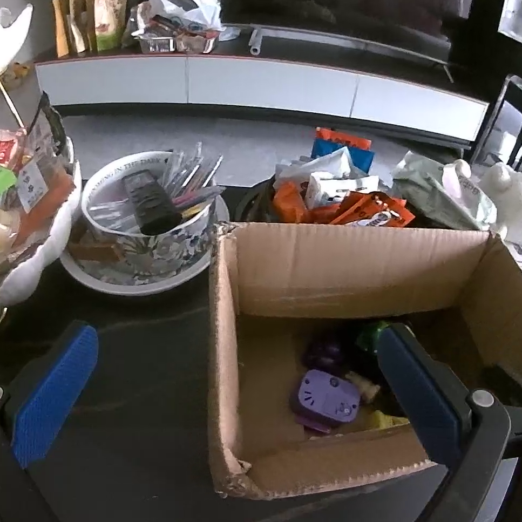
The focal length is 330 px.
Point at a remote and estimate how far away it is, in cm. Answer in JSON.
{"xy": [149, 221], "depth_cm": 28.4}
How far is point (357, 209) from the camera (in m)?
0.27
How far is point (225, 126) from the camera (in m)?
1.39
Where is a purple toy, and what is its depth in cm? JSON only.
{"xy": [325, 399], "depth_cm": 23.3}
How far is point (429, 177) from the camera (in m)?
0.34
